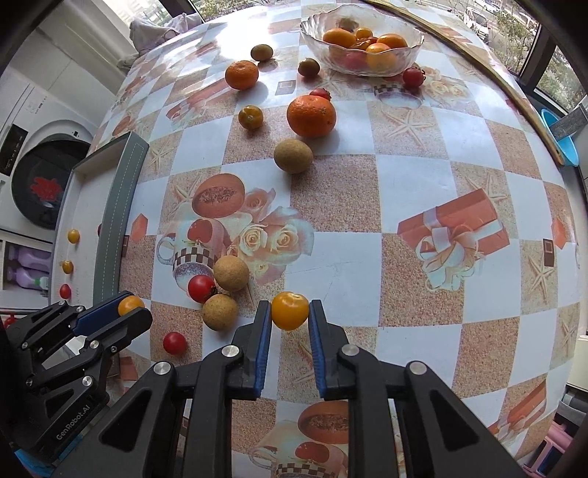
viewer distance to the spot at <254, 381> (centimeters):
6.6
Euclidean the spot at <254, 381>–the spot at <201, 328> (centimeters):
11.6
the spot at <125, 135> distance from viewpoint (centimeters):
19.9
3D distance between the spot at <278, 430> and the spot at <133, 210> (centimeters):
26.0
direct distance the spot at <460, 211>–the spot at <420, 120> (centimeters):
8.8
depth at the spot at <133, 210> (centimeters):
21.0
